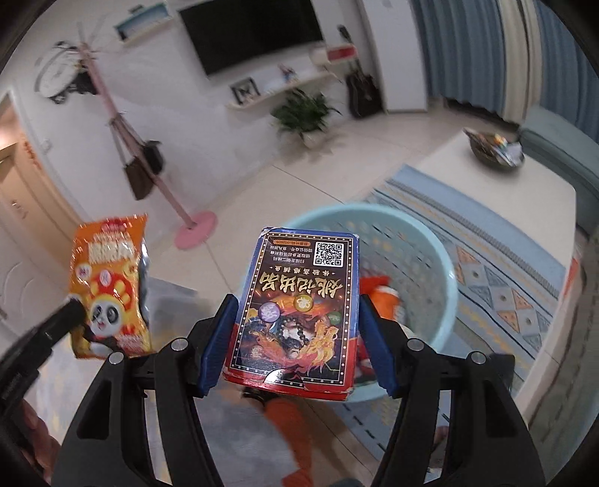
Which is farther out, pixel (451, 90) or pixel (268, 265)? Pixel (451, 90).
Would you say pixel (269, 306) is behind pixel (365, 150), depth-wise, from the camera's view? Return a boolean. False
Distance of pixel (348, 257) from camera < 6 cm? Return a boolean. False
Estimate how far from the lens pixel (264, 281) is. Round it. Roughly 11 cm.
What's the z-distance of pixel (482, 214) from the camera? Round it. Roughly 52 cm.
